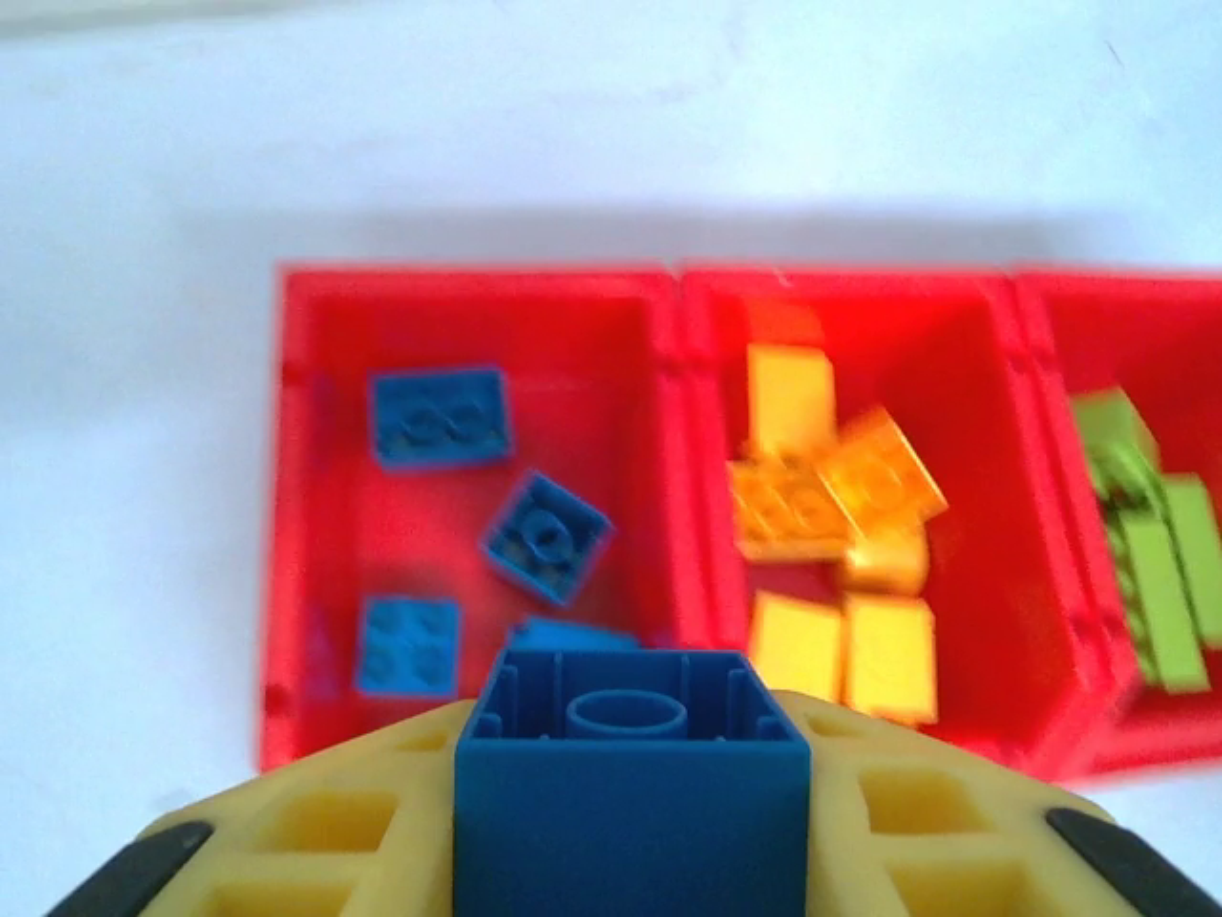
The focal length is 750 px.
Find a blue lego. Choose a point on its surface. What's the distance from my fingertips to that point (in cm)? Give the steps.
Where the fingertips would meet: at (624, 737), depth: about 9.4 cm
Blue lego: at (631, 782), depth: about 6.9 cm
Ahead = object depth - fingertip depth = 6.9 - 9.4 = -2.5 cm
Right of the fingertips: about 0.0 cm
Down from the fingertips: about -0.5 cm
Straight-line distance = sqrt(ahead^2 + right^2 + down^2) = sqrt((-2.5)^2 + 0.0^2 + (-0.5)^2) = 2.5 cm
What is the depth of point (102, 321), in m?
0.285
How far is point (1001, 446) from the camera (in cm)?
25.3
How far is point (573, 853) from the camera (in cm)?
6.9
